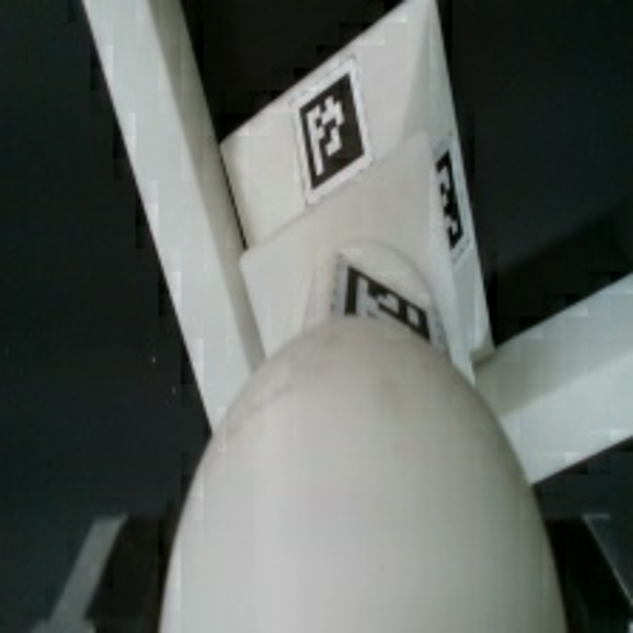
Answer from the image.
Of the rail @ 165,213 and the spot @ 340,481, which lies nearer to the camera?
the spot @ 340,481
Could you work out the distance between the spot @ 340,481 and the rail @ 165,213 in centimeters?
11.7 centimetres
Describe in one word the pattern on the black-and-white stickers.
Pixelated
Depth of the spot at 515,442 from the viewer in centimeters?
16.6 centimetres
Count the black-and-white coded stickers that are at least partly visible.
There are three coded stickers visible.
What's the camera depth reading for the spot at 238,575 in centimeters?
6.1 centimetres
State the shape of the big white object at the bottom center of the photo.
It has a smooth, rounded dome shape.
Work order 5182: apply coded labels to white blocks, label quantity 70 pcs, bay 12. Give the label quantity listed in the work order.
70 pcs
